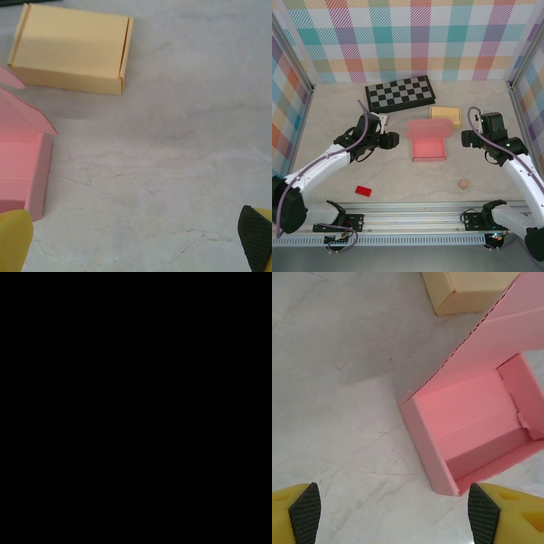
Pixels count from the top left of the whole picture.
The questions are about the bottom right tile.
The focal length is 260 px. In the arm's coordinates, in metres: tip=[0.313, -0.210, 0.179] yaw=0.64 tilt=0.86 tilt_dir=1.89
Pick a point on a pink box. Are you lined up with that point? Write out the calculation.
Pink box: at (482, 431)
Going straight down, the gripper lands at: (332, 494)
Gap right in the picture: about 0.164 m
Gap up in the picture: about 0.068 m
Picture right, in the arm's axes = (cos(yaw), sin(yaw)) = (cos(0.64), sin(0.64)) = (0.802, 0.597)
Picture up, in the arm's axes = (-sin(yaw), cos(yaw)) = (-0.597, 0.802)
Move = gap right * picture right + gap up * picture up = 0.164 * (0.802, 0.597) + 0.068 * (-0.597, 0.802) = (0.091, 0.152) m
Goal = tip + move = (0.313, -0.210) + (0.091, 0.152) = (0.404, -0.058) m
Distance to move = sqrt(0.091^2 + 0.152^2) = 0.177 m
Lined up (within 0.02 m)? 0.177 >= 0.02, so no
